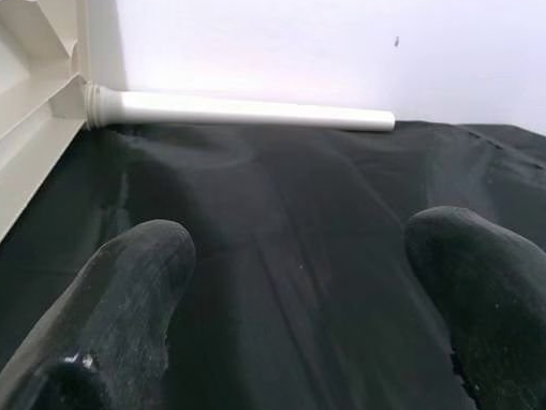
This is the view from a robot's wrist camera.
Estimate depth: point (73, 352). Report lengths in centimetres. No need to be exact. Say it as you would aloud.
Six centimetres
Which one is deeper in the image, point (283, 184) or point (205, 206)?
Point (283, 184)
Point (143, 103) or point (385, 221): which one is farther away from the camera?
Point (143, 103)
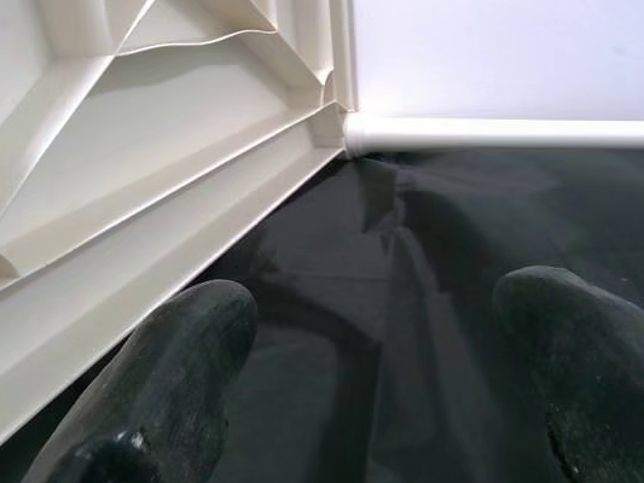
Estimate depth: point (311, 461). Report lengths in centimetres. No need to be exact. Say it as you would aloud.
Seventeen centimetres
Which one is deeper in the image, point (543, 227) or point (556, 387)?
Point (543, 227)
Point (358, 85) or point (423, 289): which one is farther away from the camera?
Point (358, 85)
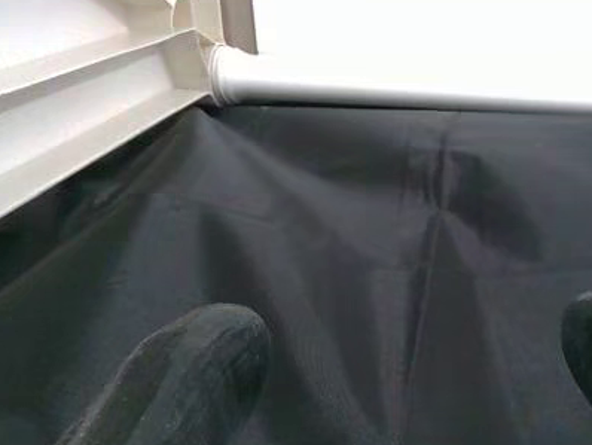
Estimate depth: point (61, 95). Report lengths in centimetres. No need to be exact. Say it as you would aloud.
Thirty-four centimetres
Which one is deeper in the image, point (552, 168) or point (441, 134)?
Point (441, 134)
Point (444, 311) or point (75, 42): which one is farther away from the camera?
Point (75, 42)
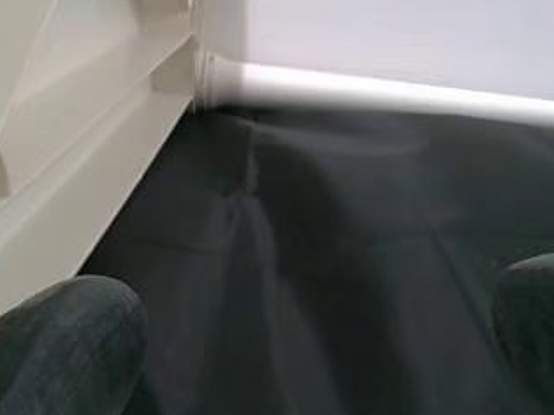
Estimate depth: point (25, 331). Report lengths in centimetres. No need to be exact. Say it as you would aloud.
Eight centimetres
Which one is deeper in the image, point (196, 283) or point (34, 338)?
Point (196, 283)
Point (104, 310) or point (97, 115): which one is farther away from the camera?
Point (97, 115)
